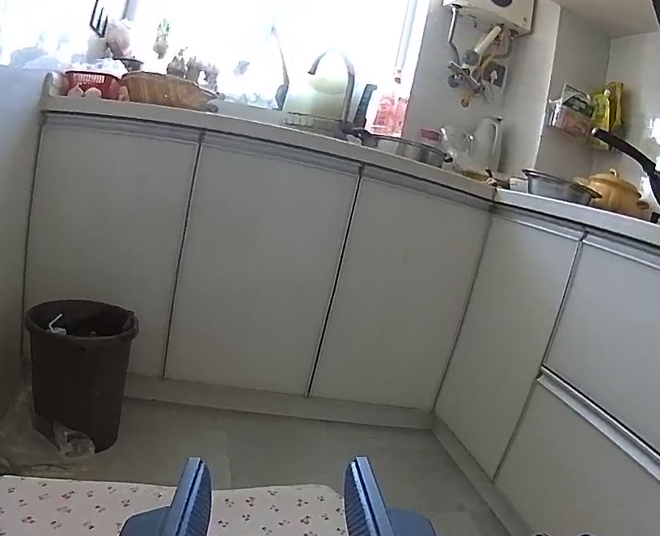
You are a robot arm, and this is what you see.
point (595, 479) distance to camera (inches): 32.3
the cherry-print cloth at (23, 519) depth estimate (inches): 17.3
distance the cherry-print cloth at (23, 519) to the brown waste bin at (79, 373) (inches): 20.2
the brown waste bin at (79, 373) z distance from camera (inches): 36.2
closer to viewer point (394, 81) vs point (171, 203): point (171, 203)
